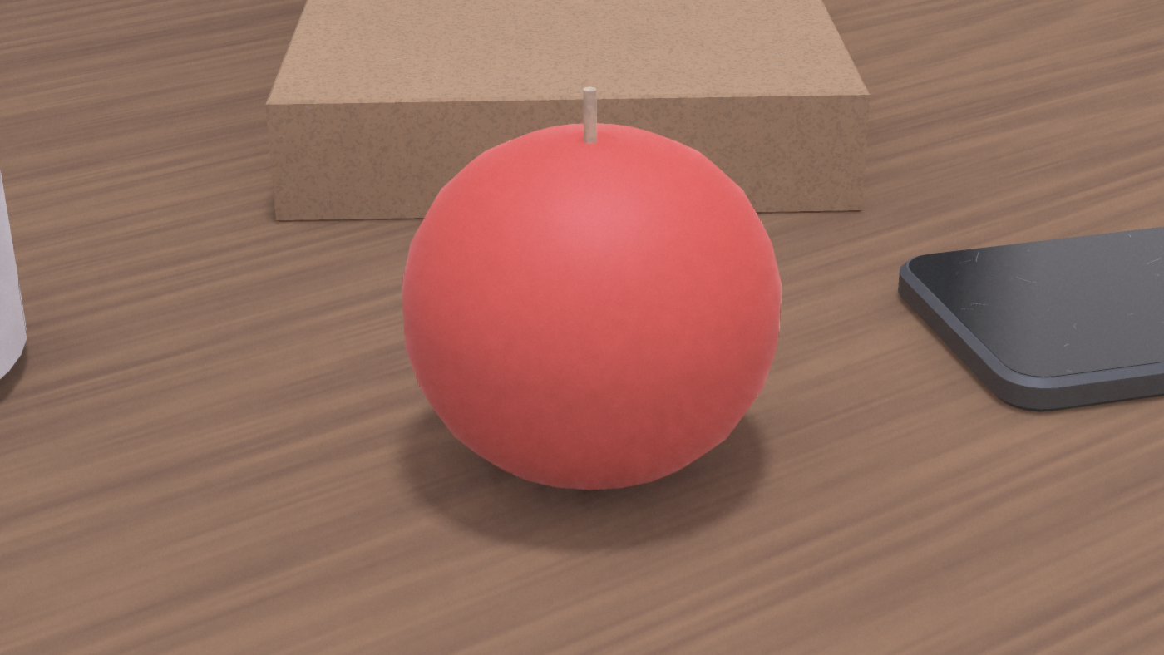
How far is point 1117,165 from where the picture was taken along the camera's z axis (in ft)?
1.662

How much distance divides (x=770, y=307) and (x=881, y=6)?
340mm

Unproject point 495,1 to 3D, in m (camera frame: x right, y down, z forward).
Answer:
(-0.026, -0.098, 0.539)

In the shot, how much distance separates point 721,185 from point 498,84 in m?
0.148

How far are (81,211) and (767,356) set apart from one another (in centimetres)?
22.6

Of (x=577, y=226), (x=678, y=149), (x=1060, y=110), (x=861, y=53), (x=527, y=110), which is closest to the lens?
(x=577, y=226)

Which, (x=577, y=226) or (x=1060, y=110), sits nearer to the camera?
(x=577, y=226)

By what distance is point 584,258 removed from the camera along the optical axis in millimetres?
315

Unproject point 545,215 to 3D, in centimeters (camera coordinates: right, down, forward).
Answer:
(-0.7, -2.0, 31.9)

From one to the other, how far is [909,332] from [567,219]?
0.412 feet

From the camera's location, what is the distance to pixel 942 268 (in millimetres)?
426

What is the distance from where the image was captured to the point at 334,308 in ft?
1.405

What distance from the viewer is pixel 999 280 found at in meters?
0.420

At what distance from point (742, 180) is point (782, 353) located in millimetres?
81

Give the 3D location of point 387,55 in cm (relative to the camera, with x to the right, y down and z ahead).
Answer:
(-5.3, -7.5, 49.3)

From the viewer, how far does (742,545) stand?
1.103 feet

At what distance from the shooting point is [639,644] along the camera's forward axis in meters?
0.309

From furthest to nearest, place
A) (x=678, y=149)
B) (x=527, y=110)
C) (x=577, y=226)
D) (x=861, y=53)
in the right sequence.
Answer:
(x=861, y=53) → (x=527, y=110) → (x=678, y=149) → (x=577, y=226)

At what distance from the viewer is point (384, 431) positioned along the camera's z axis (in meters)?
0.375

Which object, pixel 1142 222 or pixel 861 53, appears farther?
pixel 861 53

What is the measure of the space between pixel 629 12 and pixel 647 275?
8.92 inches

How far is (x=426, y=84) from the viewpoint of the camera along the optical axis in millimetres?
471
